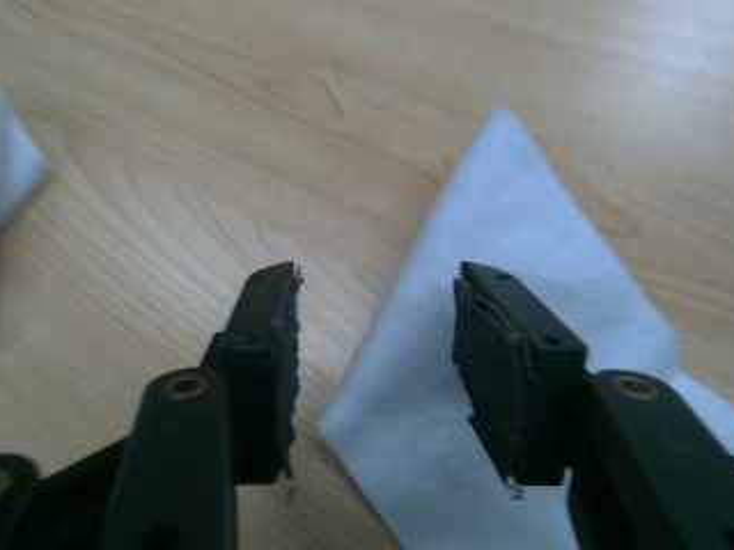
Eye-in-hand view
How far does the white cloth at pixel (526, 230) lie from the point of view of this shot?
0.121 m
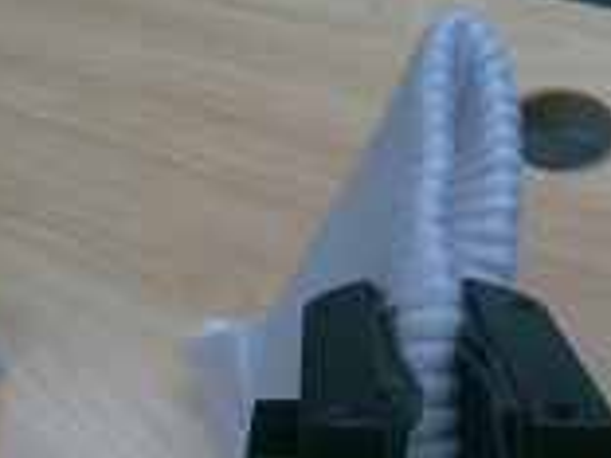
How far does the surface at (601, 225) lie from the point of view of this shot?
0.325 m
